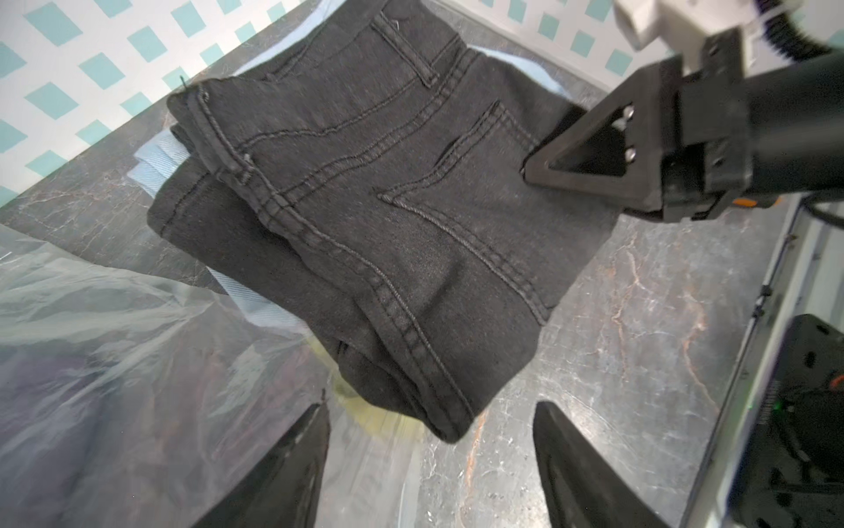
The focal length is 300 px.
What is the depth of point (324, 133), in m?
0.191
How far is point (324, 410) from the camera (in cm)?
9.4
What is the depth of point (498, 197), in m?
0.196
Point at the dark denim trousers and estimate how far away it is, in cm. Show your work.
Position in the image: (350, 193)
Opposite edges: (247, 72), (549, 314)
Size in the image = √((549 - 247)² + (314 - 72)²) = 387 px
Physical size ≈ 24.1 cm
Depth = focal length · physical size / size in the image = 300 · 24.1 / 387 = 18.7 cm
